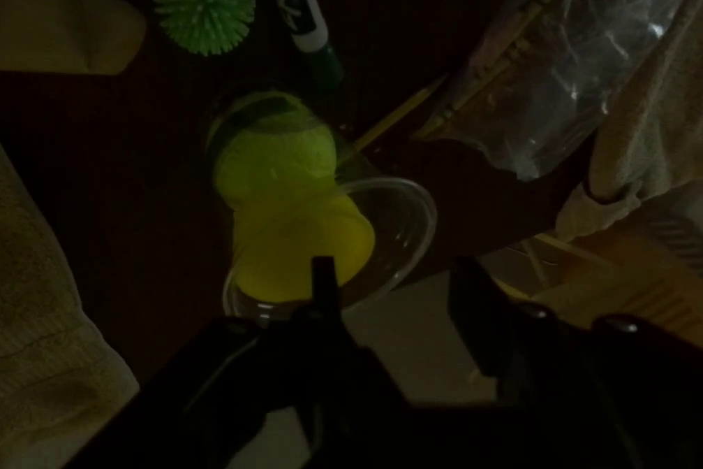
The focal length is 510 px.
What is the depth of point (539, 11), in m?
0.30
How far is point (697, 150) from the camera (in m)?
0.54
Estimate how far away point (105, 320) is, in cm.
34.7
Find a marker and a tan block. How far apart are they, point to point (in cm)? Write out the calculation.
Marker: pixel (305, 18), depth ≈ 22.2 cm
Tan block: pixel (24, 25), depth ≈ 18.1 cm
Gap across the image ≈ 10.1 cm
Depth gap = 22.2 - 18.1 = 4.1 cm
Total distance = √(gap across the image² + depth gap²) = √(10.1² + 4.1²) = 10.9 cm
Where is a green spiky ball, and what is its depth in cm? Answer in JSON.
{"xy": [204, 10], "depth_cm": 19.6}
